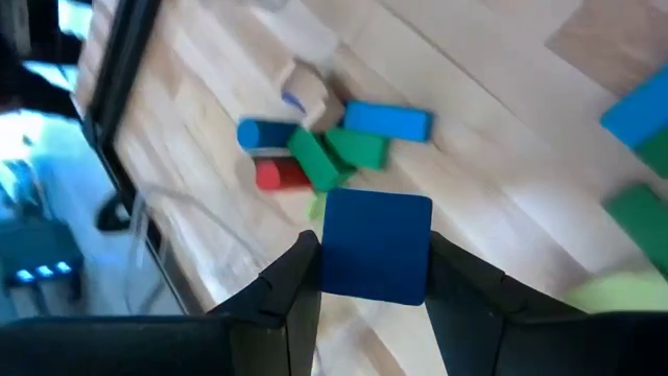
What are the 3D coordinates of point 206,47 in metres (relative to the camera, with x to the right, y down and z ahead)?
(-0.167, -0.184, 0.429)

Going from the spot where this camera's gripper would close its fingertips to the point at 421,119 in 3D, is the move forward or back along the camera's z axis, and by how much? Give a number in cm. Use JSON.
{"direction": "forward", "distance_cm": 15.4}

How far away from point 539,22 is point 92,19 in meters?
0.714

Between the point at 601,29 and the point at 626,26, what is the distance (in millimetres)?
12

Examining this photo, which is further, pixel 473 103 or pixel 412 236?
pixel 473 103

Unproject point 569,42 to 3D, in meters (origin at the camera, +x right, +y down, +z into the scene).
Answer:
(0.151, -0.097, 0.218)

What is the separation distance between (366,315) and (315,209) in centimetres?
11.5

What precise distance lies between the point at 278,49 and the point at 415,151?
19.1 cm

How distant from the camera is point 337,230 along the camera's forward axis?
9.7 cm

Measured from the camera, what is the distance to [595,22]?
0.686ft

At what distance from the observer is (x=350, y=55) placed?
0.311 meters

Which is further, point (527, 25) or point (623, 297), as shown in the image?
point (527, 25)

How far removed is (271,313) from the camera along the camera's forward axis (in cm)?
5.9

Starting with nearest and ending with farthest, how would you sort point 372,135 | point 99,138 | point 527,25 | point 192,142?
point 527,25 < point 372,135 < point 192,142 < point 99,138

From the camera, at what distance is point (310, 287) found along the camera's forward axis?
7.9cm

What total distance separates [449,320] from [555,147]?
0.200m

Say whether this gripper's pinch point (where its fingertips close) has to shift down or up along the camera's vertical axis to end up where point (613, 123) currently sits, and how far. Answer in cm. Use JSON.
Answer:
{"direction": "up", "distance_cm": 6.0}

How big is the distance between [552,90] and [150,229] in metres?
0.557

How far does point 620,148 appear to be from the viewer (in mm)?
208

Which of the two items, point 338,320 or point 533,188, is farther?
point 338,320

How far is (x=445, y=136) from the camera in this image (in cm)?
26.9

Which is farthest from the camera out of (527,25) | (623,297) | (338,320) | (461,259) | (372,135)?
(338,320)

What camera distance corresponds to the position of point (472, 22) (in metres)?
0.250

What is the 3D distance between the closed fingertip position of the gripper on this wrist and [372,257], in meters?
0.015

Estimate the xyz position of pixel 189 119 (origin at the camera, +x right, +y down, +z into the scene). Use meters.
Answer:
(-0.203, -0.099, 0.463)

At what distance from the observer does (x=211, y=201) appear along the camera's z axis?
45.0 centimetres

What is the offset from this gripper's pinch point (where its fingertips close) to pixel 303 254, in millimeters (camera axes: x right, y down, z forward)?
(-19, -3, -23)
